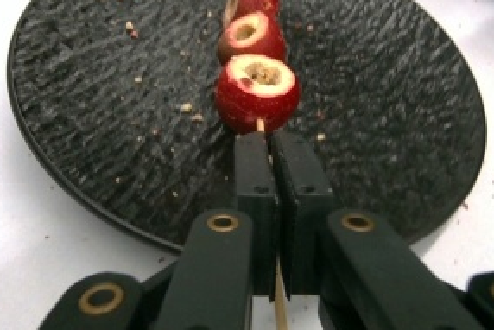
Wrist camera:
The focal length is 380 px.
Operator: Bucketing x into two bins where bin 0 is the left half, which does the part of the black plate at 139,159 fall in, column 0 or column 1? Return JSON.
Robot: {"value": "column 0"}
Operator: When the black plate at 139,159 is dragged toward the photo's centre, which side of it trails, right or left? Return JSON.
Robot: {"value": "left"}
